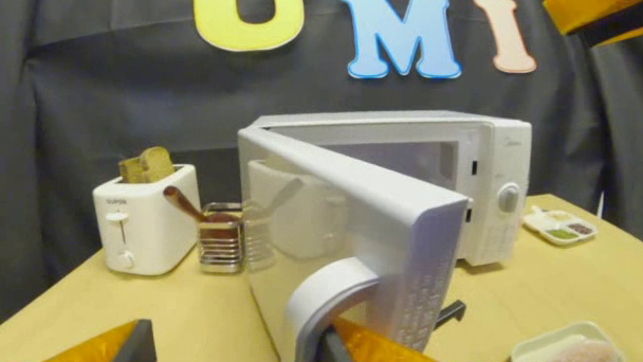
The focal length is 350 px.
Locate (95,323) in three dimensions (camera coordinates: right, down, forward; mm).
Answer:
(-304, 241, 363)

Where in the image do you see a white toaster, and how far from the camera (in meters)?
[136, 223], 0.474 meters

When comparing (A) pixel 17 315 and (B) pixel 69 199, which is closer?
(A) pixel 17 315

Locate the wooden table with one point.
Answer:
(205,333)

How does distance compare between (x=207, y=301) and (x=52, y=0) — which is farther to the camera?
(x=52, y=0)

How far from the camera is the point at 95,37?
2.274 feet

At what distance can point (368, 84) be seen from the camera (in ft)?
2.96

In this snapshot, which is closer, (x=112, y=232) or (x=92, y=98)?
(x=112, y=232)

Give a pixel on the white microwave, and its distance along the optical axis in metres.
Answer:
[479,169], 0.501 metres

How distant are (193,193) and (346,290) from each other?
58.6 cm

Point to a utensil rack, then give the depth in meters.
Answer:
[218, 238], 0.545 meters

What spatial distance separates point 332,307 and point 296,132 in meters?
0.36

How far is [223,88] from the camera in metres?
0.82

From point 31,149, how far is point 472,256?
1.07 metres

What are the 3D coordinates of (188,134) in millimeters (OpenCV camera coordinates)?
(-337, -136, 811)

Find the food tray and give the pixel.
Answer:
(570, 361)

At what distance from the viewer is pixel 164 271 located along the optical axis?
522 mm

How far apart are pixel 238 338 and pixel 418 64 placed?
2.947 feet

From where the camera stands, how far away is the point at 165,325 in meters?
0.40

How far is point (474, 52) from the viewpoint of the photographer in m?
0.93

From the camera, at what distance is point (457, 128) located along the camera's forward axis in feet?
1.60

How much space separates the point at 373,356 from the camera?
112 millimetres
